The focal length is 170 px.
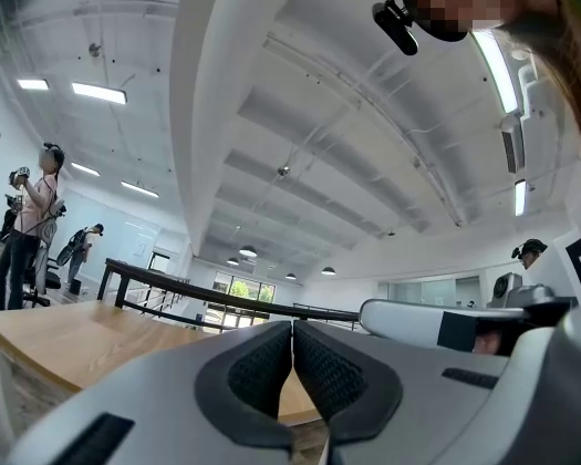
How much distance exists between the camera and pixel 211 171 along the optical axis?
2899mm

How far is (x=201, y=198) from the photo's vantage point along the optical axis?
124.57 inches

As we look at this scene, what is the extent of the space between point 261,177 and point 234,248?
14.111ft

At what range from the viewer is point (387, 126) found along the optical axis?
2.128m

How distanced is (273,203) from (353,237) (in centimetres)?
357.9

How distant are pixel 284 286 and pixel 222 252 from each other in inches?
128.45

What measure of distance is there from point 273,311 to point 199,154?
6.245 feet

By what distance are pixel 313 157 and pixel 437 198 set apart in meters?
3.361

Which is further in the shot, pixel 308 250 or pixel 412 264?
pixel 308 250

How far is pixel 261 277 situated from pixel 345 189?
501.2cm

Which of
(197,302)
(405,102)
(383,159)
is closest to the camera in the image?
(405,102)

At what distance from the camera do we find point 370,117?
6.844ft

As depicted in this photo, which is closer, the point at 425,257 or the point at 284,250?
the point at 425,257

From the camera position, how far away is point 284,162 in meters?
3.709

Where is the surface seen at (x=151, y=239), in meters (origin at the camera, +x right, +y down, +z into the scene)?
(-4.832, 0.199, 4.856)

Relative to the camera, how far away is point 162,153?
3661mm

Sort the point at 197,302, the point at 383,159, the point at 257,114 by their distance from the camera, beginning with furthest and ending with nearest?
1. the point at 197,302
2. the point at 383,159
3. the point at 257,114

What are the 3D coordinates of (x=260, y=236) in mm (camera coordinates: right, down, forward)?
(-1238, 156, 6874)

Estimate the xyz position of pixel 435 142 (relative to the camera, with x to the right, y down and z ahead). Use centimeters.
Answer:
(244.1, -156.6, 213.1)

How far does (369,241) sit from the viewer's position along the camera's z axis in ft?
21.109

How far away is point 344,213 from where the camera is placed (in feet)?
16.831

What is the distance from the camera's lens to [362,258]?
252.81 inches

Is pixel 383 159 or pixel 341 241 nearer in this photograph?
pixel 383 159
